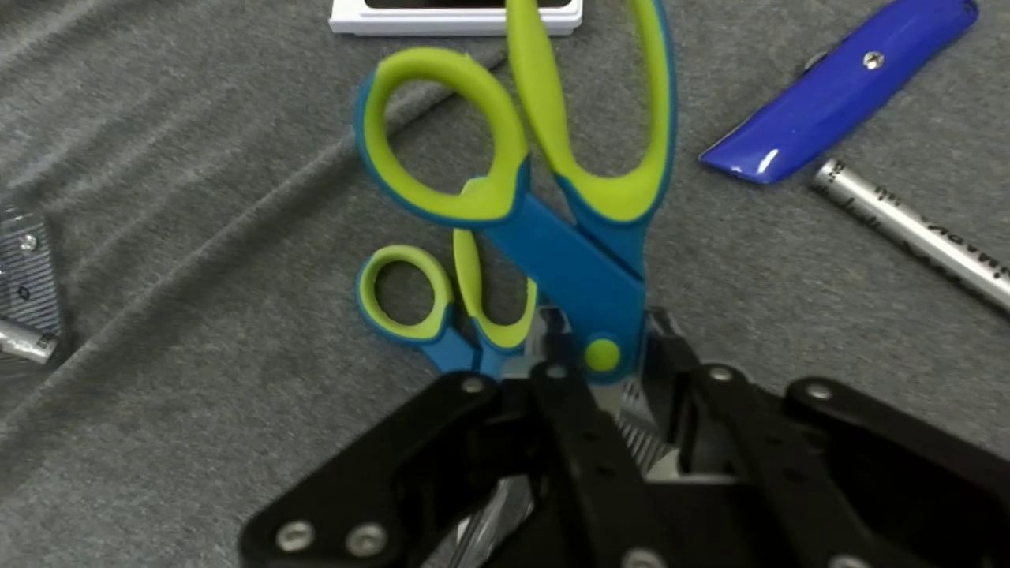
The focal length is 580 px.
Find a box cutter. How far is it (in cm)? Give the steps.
Position in the image: (850, 81)
Opposite edges: (819, 58), (867, 118)
Size in pixels = √((867 − 819)² + (118 − 58)²) = 77 px
True size ≈ 3.3 cm
Distance = focal length × true size / size in pixels = 580 × 3.3 / 77 = 24.9 cm
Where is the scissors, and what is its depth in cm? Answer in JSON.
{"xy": [580, 257], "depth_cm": 15.7}
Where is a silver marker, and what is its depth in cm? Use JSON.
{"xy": [878, 207], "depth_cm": 24.3}
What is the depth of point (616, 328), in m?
0.160
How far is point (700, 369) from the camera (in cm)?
13.0
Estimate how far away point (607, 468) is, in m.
0.089
